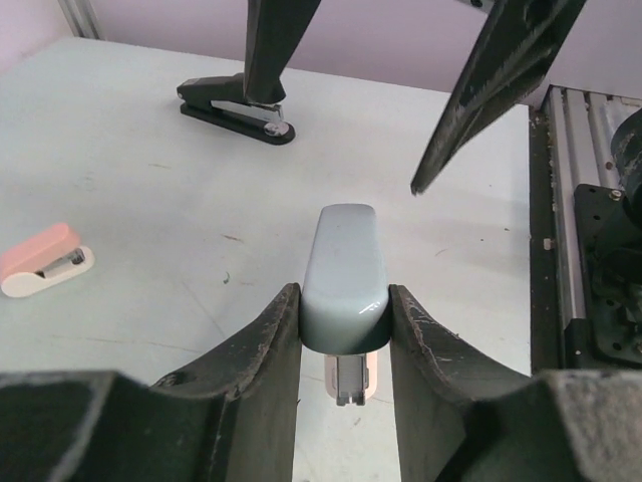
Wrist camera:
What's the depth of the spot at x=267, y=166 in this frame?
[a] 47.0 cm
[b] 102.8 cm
a
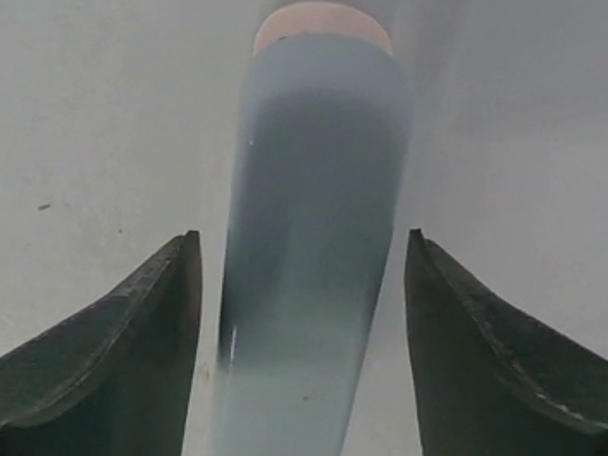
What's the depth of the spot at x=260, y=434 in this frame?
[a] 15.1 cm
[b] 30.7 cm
a
